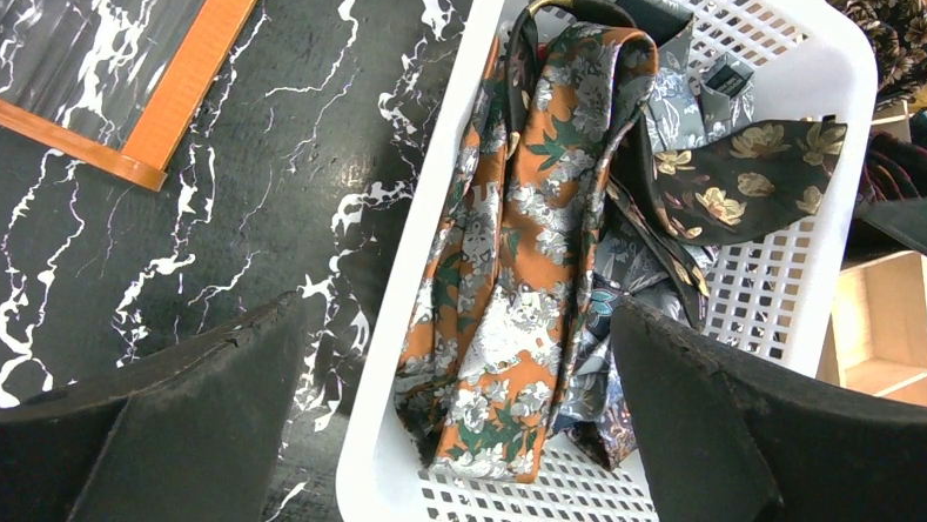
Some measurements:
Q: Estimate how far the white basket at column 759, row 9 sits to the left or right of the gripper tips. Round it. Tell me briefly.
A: Something like 18 cm to the right.
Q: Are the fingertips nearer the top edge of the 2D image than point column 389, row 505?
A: Yes.
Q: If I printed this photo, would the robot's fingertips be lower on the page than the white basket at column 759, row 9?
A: Yes.
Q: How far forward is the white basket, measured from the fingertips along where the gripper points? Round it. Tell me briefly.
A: About 22 cm along the axis.
